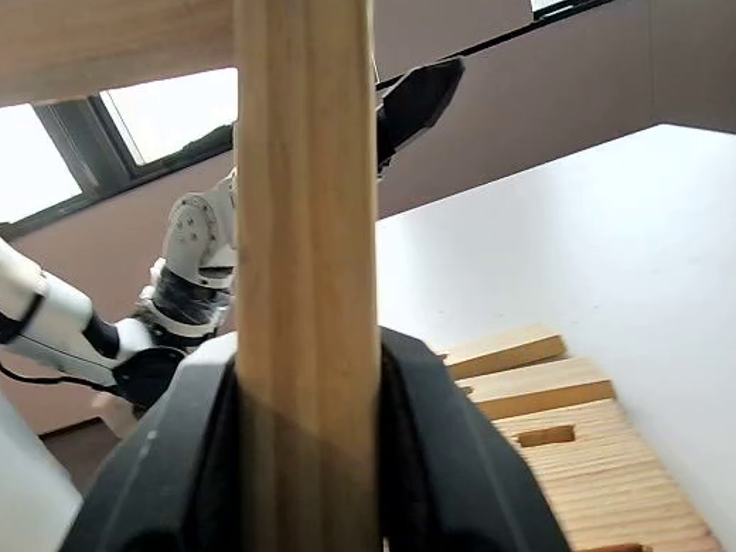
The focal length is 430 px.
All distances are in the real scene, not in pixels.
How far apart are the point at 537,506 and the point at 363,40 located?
8.2cm

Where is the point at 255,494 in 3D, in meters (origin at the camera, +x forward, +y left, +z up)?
(0.069, 0.019, -0.037)

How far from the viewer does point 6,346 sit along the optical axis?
332 mm

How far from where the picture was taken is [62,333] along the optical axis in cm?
35.0

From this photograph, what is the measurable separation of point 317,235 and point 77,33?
75 mm

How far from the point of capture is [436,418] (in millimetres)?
65

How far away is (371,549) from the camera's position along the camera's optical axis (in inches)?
2.74

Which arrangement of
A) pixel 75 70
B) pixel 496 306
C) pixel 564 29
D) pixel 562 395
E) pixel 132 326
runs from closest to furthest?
pixel 75 70 → pixel 562 395 → pixel 132 326 → pixel 496 306 → pixel 564 29

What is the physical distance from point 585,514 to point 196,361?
250 millimetres

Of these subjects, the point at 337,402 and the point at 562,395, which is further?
the point at 562,395

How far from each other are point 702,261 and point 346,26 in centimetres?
49.1

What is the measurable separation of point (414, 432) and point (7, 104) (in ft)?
0.40

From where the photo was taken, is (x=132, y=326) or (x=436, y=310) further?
(x=436, y=310)

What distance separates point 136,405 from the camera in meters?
0.42

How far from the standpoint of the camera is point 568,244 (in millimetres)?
570

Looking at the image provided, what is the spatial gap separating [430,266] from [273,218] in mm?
576

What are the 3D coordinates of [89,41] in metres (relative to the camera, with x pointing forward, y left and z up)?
(0.096, 0.063, 0.053)

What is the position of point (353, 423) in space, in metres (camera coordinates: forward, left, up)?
(0.072, 0.003, -0.025)

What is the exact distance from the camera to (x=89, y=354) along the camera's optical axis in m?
0.36

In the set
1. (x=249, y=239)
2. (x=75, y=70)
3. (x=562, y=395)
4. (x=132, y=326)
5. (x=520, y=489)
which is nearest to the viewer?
(x=520, y=489)

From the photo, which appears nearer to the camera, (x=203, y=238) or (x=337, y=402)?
(x=337, y=402)

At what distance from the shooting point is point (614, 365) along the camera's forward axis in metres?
0.36

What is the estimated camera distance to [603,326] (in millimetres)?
411
